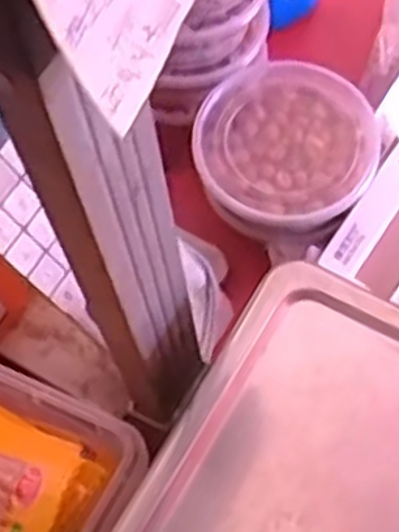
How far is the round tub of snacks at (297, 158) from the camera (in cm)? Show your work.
Edge pixels: (191, 147), (380, 147)
Physical span ≈ 12.0 cm
Span in pixels = 380 - 191 = 189 px
Focal length ≈ 850 px
Depth = focal length * physical span / span in pixels = 850 * 12.0 / 189 = 54.0 cm
